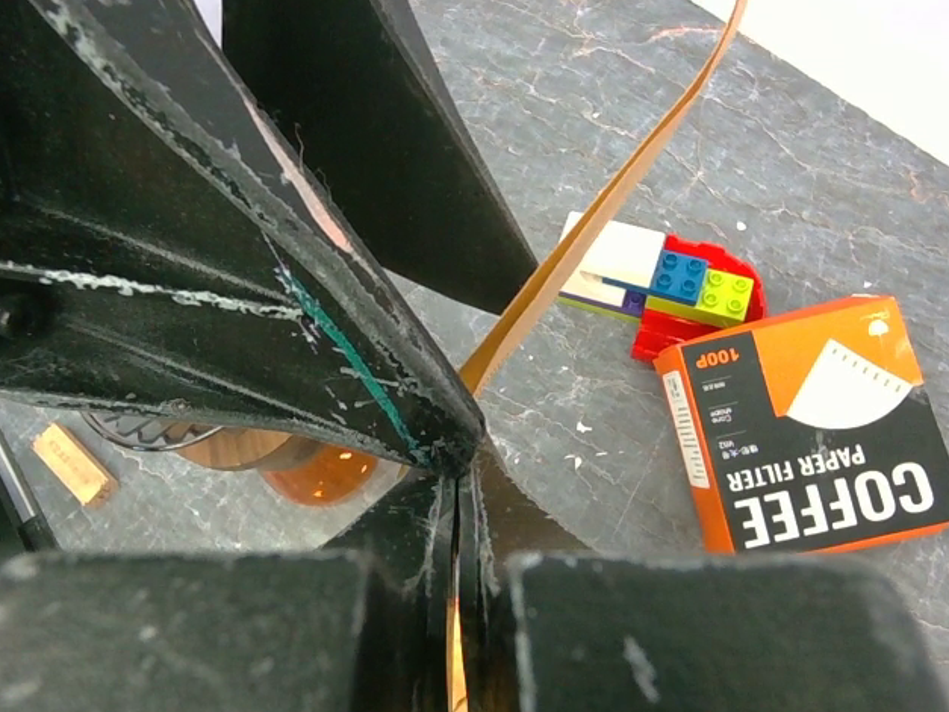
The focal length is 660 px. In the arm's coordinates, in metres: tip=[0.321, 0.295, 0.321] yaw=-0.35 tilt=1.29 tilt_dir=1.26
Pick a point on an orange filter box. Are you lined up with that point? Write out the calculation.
Orange filter box: pixel (819, 468)
Spot straight below the gripper: (459, 434)
Offset right in the picture: about 0.174 m
Offset up in the picture: about 0.046 m (measured in the arm's xy plane; from this camera angle, the point appears below the landing spot)
Picture right, in the arm's axes = (cos(yaw), sin(yaw)) = (cos(-0.35), sin(-0.35)) = (0.939, -0.343)
Picture up, in the arm's axes = (-sin(yaw), cos(yaw)) = (0.343, 0.939)
Move = offset right * picture right + offset up * picture up = 0.174 * (0.939, -0.343) + 0.046 * (0.343, 0.939) = (0.179, -0.016) m
New position = tip + move = (0.321, 0.295) + (0.179, -0.016) = (0.500, 0.279) m
Length of the move = sqrt(0.179^2 + (-0.016)^2) = 0.180 m
Lined up (within 0.02 m)? 0.180 >= 0.02, so no
